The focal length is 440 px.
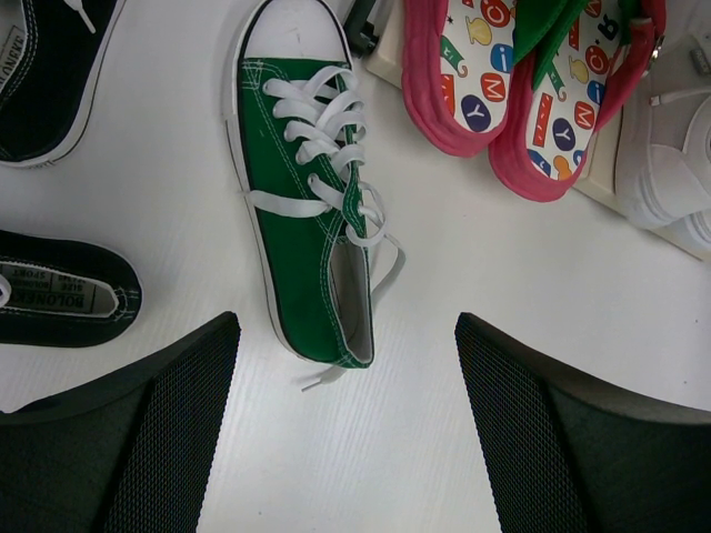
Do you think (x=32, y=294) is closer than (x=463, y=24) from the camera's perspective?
Yes

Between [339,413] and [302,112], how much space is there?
22.0 centimetres

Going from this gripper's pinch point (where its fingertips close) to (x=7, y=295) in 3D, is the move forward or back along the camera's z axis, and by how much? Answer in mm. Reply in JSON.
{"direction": "forward", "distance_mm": 51}

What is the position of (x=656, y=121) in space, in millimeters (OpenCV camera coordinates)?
(266, -131, 382)

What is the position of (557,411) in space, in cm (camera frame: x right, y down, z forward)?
(3.6, 2.6, 7.8)

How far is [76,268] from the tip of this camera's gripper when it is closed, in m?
0.157

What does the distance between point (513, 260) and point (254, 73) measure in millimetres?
269

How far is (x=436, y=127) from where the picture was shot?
30.5 centimetres

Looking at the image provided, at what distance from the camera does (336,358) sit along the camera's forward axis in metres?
0.271

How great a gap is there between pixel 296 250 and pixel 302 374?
10.1 cm

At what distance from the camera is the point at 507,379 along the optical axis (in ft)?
0.336

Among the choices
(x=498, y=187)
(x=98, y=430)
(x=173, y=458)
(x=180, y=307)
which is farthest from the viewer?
(x=498, y=187)

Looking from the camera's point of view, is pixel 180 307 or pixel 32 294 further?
pixel 180 307

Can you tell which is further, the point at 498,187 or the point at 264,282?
the point at 498,187

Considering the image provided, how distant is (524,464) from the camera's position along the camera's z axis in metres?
0.093

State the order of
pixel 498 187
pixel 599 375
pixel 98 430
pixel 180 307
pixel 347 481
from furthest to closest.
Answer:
pixel 599 375 > pixel 498 187 > pixel 347 481 > pixel 180 307 > pixel 98 430

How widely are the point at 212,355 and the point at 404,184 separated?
10.65 inches

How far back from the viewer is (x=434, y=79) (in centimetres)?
29.5

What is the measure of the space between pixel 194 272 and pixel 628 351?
17.10 inches

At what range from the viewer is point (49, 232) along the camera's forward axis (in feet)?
0.882

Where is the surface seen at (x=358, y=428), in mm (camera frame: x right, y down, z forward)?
(1, 125, 342)

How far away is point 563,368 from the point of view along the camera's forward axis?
0.309ft

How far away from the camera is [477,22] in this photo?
31.2 centimetres

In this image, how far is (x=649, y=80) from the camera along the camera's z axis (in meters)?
0.395

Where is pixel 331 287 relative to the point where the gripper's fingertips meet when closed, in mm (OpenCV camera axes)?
(-13, -7, 132)

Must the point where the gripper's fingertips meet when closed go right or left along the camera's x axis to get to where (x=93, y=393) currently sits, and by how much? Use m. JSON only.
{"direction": "left", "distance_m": 0.046}

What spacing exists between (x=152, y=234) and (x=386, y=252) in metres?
0.172
